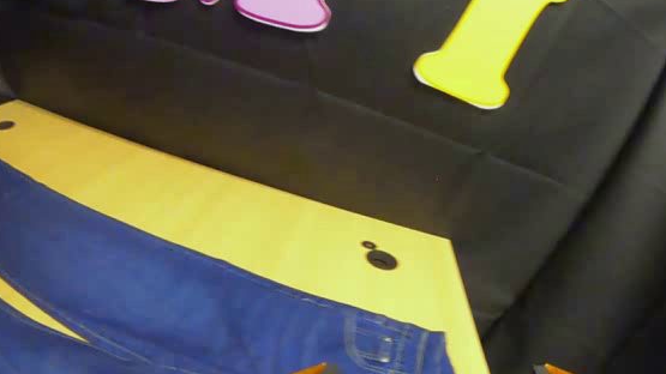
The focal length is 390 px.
Q1. Is the camera closer to the point at <268, 198> than to the point at <351, 289>? (yes/no)
A1. no

Q2. Range to the point at <148, 372>? No need to be exact.
A2. 268 mm

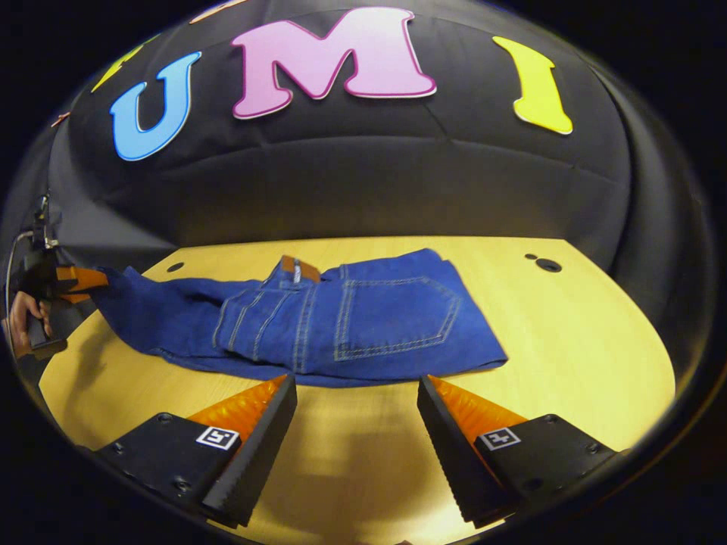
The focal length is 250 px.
Q3. Is the camera closer to the point at <400, 269> than to the point at <410, 341>? (yes/no)
A3. no

Q4. Range to the point at <240, 428>? No need to be exact.
A4. 72 mm

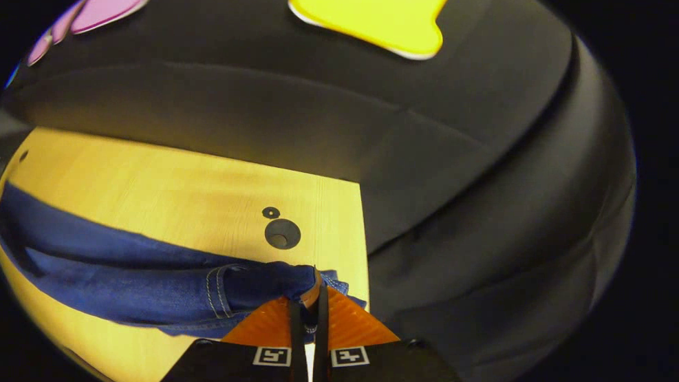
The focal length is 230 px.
Q5. Is the camera closer to the point at <210, 196> than to the point at <442, 167>? (yes/no)
A5. yes

Q6. Range to the point at <290, 195>? No need to be exact.
A6. 509 mm

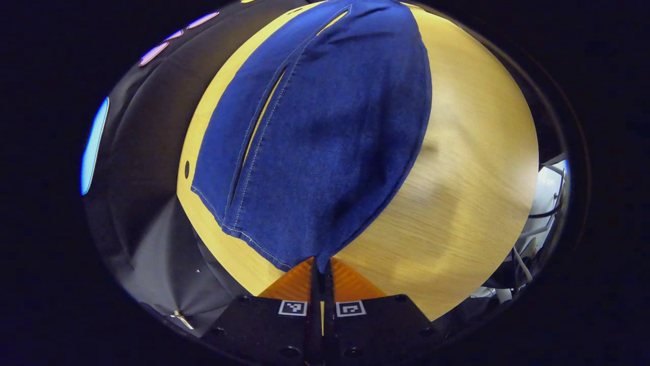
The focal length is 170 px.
Q7. Is the camera closer to the point at <223, 241> than to the point at <275, 242>? (yes/no)
A7. no

Q8. Range to the point at <323, 76>? No need to be exact.
A8. 133 mm

